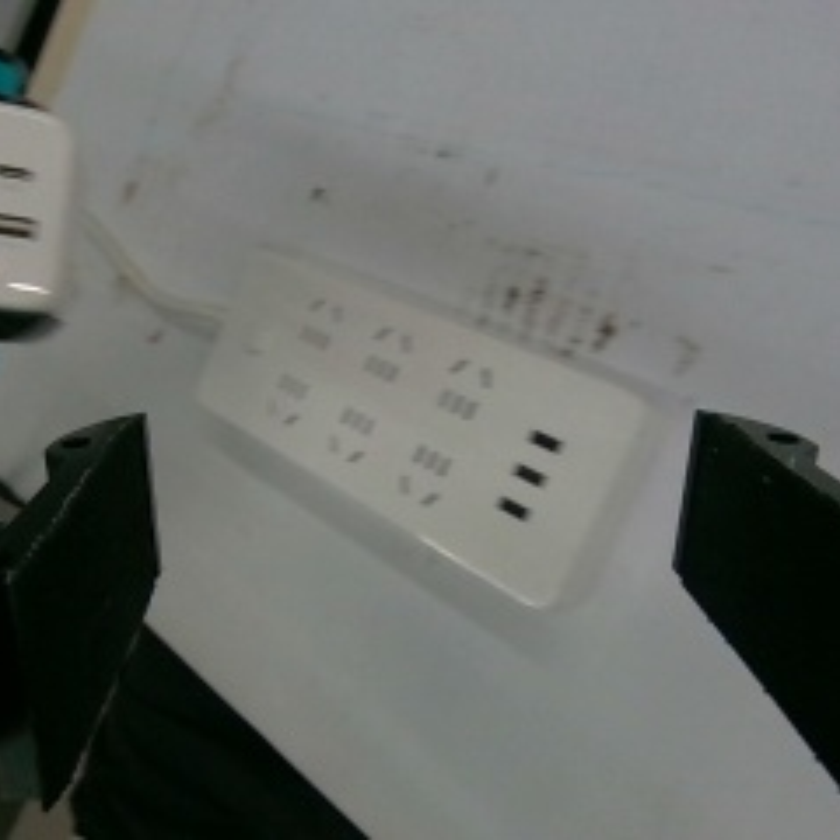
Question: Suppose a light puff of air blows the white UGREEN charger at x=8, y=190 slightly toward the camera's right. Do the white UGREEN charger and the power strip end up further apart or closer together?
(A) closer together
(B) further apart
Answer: A

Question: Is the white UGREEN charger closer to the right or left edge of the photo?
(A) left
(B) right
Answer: A

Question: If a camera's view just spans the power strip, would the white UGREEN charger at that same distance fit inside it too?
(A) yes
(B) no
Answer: A

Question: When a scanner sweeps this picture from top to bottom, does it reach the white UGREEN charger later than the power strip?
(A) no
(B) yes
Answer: A

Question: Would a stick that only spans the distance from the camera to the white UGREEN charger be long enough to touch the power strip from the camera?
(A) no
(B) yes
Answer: A

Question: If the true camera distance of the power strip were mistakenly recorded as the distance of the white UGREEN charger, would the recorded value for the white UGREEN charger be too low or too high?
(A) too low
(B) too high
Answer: B

